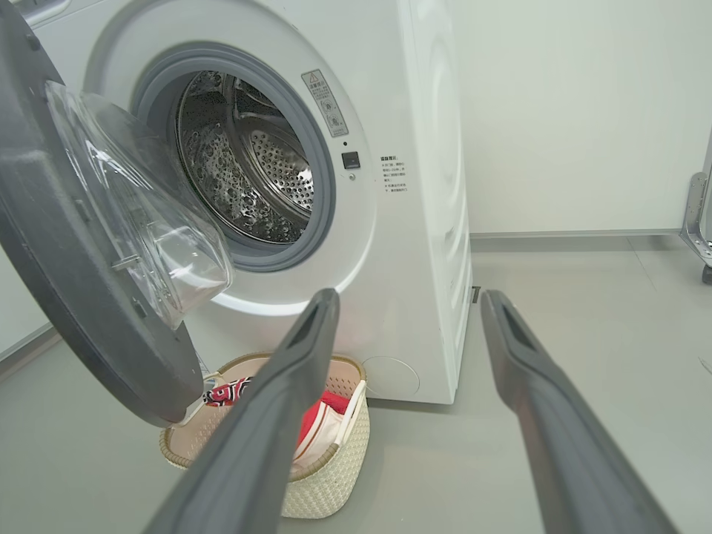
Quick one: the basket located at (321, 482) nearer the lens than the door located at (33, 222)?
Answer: Nope
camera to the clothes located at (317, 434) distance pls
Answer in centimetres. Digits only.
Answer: 52.4
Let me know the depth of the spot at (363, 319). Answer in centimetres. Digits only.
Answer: 54.9
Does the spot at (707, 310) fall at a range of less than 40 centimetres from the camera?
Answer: Nope
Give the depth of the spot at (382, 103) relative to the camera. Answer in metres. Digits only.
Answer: 0.382
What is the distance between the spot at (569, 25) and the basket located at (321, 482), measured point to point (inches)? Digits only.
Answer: 37.0
